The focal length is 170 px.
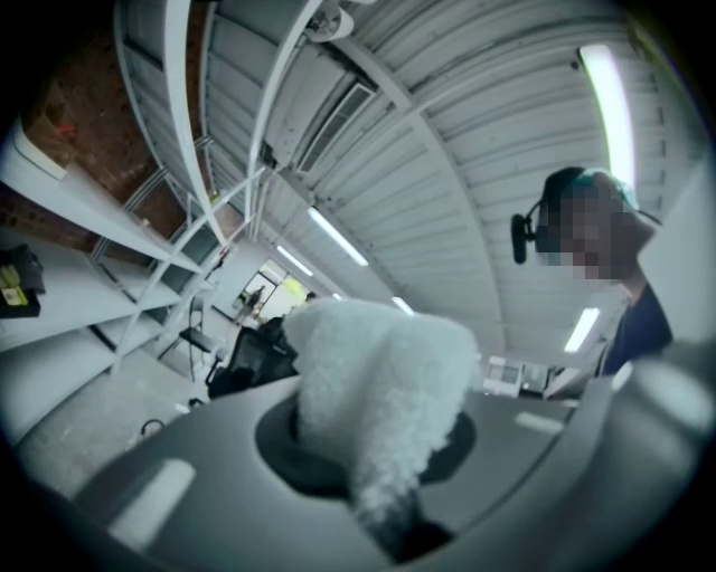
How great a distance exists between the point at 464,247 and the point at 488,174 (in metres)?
0.95

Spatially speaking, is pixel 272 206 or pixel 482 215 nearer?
pixel 482 215

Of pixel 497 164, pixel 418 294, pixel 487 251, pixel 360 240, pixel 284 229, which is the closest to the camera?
pixel 497 164

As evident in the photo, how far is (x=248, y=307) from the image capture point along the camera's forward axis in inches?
178.53

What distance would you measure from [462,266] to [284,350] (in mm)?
2341

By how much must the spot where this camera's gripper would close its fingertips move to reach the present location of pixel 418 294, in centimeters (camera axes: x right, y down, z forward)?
(124.3, 12.1, 328.6)

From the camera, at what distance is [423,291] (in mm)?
3196

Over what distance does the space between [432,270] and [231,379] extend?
9.124ft

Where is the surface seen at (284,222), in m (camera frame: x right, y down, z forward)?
(-1.763, -1.506, 3.666)

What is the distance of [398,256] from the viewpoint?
8.920 feet

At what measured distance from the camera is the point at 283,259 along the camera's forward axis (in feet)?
17.66

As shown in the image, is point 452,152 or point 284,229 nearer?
point 452,152

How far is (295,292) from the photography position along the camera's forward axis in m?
5.53

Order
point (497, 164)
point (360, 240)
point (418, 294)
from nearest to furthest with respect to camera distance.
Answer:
point (497, 164) → point (360, 240) → point (418, 294)

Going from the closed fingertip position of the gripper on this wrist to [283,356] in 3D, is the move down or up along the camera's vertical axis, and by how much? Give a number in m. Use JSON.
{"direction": "down", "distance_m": 0.402}

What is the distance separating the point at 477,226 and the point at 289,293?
5438 millimetres

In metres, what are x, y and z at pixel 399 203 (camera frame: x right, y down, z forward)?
(0.486, -0.982, 1.855)

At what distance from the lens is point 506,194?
1.10 metres

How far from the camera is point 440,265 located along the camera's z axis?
7.784 feet

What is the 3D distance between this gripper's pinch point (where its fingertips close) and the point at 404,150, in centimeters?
182.5

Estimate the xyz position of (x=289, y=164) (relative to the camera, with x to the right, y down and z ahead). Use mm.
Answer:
(-1019, -1778, 2040)

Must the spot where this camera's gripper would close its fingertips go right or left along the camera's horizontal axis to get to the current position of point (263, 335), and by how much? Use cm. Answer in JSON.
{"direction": "left", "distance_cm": 59.0}

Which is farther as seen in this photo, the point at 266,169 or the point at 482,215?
the point at 266,169

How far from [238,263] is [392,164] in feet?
17.18

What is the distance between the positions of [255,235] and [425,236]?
4.42m

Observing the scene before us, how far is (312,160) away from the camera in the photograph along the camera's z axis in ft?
5.14

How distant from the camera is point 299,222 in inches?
131.93
